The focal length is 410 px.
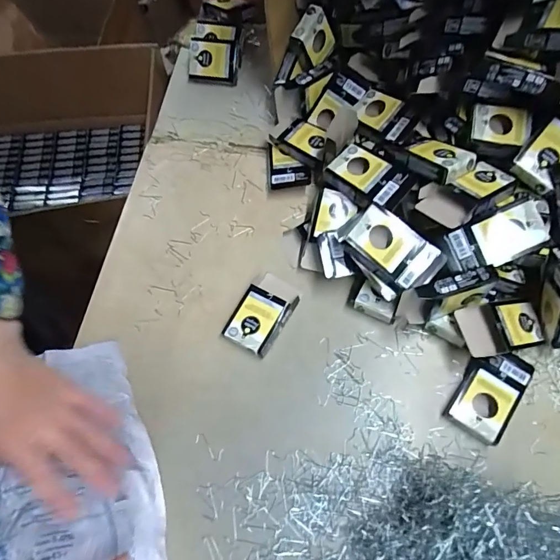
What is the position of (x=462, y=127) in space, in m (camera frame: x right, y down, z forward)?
(0.214, -0.176, 0.491)

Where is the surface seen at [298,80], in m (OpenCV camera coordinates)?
(0.025, -0.264, 0.569)

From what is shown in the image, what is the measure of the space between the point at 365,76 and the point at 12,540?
69.0 centimetres

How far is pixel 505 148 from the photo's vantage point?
46.3 centimetres

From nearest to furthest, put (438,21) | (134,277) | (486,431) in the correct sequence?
(486,431), (438,21), (134,277)

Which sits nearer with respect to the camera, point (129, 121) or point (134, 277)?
point (134, 277)

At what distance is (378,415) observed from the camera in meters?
0.438

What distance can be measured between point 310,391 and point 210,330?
0.141m

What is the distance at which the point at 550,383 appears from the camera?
440 mm

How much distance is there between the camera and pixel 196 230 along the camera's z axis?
55.7 cm

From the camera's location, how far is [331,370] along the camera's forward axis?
0.464m

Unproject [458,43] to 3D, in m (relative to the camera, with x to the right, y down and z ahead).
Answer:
(0.204, -0.267, 0.487)

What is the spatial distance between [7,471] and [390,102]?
624 mm

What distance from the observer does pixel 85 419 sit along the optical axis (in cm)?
35.9

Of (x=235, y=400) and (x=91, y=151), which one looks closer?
(x=235, y=400)

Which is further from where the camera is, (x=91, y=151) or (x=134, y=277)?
(x=91, y=151)

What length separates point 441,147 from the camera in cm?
46.5

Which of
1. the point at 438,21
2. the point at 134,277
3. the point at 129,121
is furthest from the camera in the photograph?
the point at 129,121

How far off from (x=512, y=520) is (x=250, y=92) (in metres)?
0.646

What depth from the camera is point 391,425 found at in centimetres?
43.2

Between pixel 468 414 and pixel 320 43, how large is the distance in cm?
50.1

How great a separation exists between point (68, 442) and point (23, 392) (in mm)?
55

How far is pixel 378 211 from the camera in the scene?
442mm
